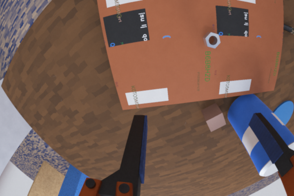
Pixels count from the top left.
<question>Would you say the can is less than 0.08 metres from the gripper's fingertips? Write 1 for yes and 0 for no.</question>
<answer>0</answer>
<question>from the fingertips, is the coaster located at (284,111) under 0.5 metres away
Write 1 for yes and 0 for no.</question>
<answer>1</answer>
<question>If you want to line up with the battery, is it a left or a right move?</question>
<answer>Looks like right.</answer>
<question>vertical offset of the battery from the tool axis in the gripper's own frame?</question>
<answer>That's 0.094 metres up, gripper frame.</answer>
